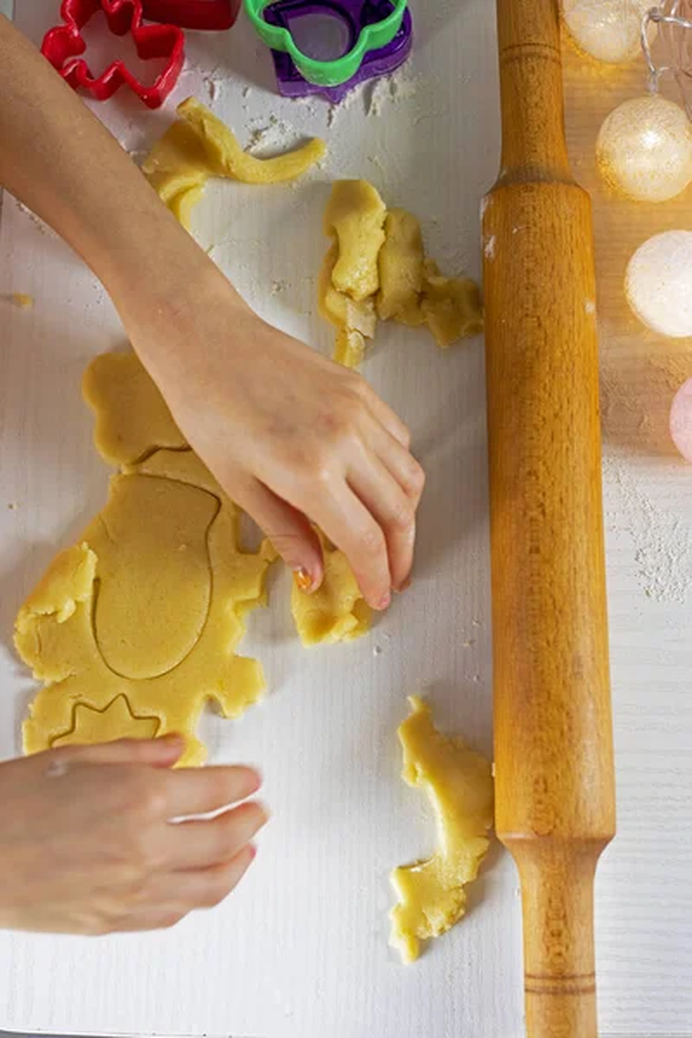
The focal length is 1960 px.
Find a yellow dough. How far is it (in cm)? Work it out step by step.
Pixel: (144, 590)
Edges: (130, 732), (140, 365)
Apparent size = √((140 - 130)² + (732 - 365)²) = 367 px
Physical size ≈ 14.8 cm
Depth = focal length · physical size / apparent size = 1960 · 14.8 / 367 = 79.0 cm
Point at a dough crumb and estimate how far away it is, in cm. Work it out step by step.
Pixel: (455, 831)
Edges: (414, 959), (428, 706)
Apparent size = √((428 - 414)² + (959 - 706)²) = 253 px
Physical size ≈ 9.8 cm
Depth = focal length · physical size / apparent size = 1960 · 9.8 / 253 = 75.9 cm
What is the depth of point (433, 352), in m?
0.823
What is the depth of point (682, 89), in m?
0.854
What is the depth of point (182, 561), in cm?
79.2
